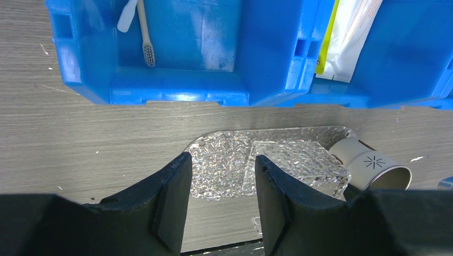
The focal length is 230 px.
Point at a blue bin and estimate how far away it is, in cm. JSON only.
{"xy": [236, 46], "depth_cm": 25.5}
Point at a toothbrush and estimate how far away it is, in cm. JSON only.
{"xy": [148, 50], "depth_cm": 22.5}
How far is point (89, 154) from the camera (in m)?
0.273
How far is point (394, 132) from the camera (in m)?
0.391
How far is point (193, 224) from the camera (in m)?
0.373
